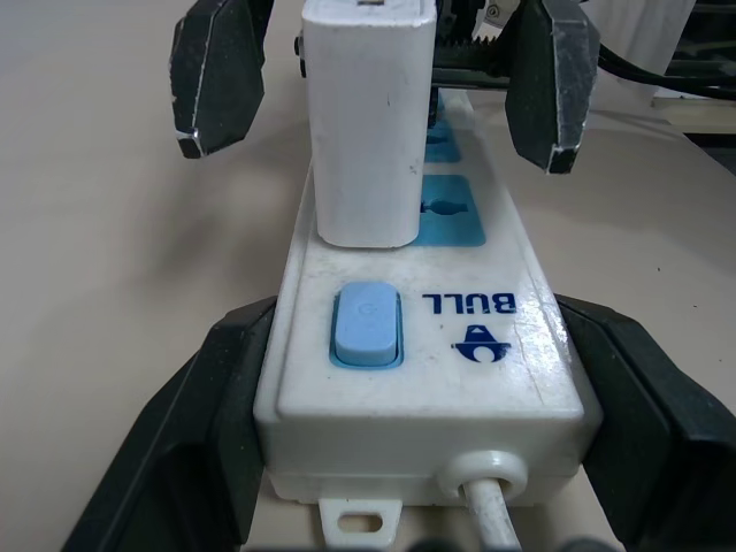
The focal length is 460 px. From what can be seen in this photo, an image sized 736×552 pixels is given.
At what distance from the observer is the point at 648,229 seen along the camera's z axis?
0.170 meters

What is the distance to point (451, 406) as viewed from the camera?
74 mm

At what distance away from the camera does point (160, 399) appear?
0.065 m

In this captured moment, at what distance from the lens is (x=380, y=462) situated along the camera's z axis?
0.081m

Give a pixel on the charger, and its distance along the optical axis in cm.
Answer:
[369, 122], 8.4 cm

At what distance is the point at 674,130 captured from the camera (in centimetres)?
24.2

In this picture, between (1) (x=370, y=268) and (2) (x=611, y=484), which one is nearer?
(2) (x=611, y=484)

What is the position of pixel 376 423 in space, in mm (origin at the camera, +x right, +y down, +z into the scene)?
(1, 24, 74)

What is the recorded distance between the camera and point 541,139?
0.274 feet

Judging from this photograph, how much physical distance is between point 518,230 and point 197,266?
0.328 feet

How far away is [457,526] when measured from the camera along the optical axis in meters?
0.092

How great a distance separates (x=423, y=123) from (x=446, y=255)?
0.098 ft

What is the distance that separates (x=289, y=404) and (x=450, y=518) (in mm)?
46

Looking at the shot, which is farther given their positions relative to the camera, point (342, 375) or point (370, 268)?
point (370, 268)

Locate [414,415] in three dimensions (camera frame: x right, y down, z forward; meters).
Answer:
(0.007, 0.022, 0.074)

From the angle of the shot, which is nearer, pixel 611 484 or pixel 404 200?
pixel 611 484

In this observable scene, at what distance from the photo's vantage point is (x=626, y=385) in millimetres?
68
